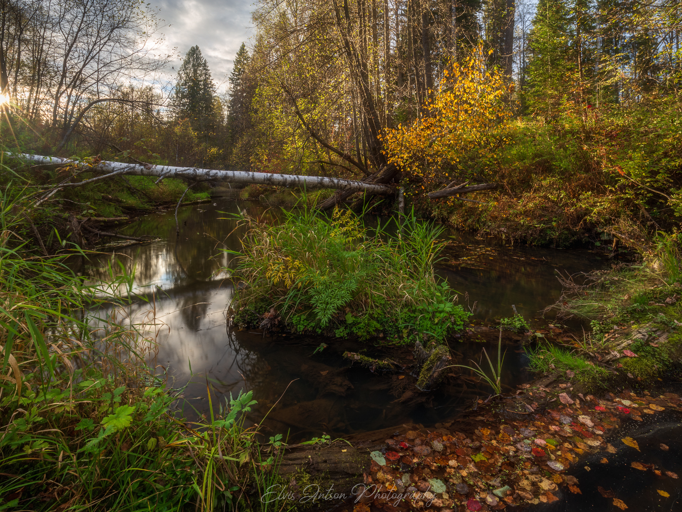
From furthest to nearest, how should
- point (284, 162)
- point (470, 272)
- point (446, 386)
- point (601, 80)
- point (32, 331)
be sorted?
point (284, 162) → point (601, 80) → point (470, 272) → point (446, 386) → point (32, 331)

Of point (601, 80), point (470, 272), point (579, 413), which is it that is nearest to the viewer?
point (579, 413)

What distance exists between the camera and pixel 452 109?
1037 cm

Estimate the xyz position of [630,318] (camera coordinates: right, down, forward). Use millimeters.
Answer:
(3488, 747, 3869)

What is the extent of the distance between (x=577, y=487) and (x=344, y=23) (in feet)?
38.4

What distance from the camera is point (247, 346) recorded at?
14.8 feet

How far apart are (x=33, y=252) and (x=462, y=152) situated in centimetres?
1191

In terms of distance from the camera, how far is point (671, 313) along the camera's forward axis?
3.59 metres

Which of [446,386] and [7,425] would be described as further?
[446,386]

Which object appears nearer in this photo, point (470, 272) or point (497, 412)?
point (497, 412)

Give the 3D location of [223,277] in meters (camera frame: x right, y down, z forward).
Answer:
(-2.72, 0.50, 7.69)

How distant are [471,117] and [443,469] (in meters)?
10.6

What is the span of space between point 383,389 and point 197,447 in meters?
2.17

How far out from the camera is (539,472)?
2.14 m

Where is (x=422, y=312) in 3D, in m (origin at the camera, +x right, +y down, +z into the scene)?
(1.08, 0.75, 4.32)

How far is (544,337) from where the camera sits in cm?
418

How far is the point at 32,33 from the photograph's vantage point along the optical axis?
33.3 feet

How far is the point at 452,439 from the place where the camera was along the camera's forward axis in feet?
8.30

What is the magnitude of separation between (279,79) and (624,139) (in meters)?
9.07

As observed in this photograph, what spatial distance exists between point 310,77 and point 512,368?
10689mm

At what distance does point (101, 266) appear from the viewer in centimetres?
829

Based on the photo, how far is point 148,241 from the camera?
10364 mm

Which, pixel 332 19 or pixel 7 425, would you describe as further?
pixel 332 19
